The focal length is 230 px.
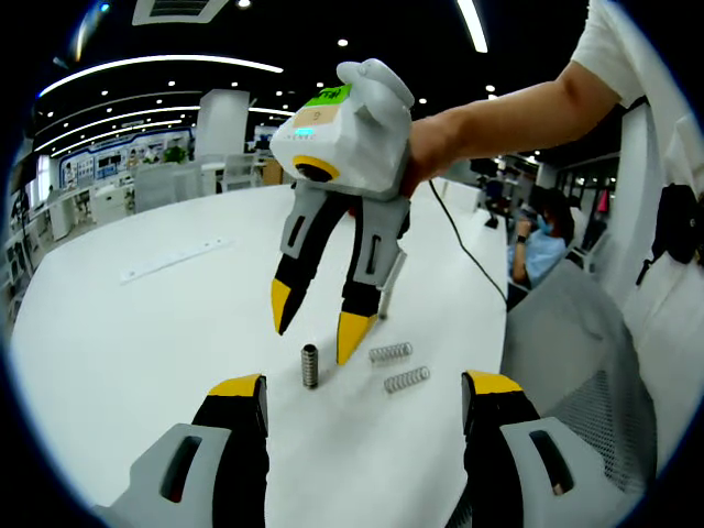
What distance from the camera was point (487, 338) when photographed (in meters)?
0.318

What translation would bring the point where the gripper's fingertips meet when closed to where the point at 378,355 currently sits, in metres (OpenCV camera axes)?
(0.018, 0.046, 0.148)

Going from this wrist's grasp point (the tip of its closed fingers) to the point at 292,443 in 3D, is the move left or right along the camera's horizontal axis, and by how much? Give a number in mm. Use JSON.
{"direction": "left", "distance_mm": 64}

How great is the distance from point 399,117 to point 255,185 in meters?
3.300

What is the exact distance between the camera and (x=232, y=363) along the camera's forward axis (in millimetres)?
220

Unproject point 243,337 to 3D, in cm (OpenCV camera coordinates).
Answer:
(-14.8, 8.8, 26.0)

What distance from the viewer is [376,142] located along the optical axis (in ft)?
0.358

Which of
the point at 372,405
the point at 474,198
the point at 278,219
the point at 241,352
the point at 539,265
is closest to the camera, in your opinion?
the point at 372,405

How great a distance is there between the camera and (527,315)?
33.2 cm

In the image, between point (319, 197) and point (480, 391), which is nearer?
point (480, 391)

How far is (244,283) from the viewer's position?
1.183ft

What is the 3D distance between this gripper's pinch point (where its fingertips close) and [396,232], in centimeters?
9.2

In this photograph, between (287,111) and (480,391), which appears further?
(287,111)

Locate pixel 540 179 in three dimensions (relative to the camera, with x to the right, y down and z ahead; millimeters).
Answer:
(4684, -2292, 4405)

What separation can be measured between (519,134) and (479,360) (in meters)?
0.285

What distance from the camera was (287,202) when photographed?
2.843ft

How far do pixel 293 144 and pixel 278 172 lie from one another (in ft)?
16.285

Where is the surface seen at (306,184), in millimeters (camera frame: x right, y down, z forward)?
(-42, -65, 170)

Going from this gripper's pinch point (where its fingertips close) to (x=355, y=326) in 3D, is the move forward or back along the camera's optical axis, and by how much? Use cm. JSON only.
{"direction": "forward", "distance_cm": 4.9}

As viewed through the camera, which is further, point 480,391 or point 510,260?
point 510,260

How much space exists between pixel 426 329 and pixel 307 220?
242 mm

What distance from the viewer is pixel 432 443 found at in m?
0.170

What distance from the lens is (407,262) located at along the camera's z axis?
0.524m

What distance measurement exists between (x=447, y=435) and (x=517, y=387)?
0.154 metres

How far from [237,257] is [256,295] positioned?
14.5 centimetres

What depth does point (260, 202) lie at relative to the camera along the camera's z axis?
0.840m

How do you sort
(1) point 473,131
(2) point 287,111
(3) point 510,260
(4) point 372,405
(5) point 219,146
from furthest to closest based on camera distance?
(2) point 287,111 → (5) point 219,146 → (3) point 510,260 → (4) point 372,405 → (1) point 473,131
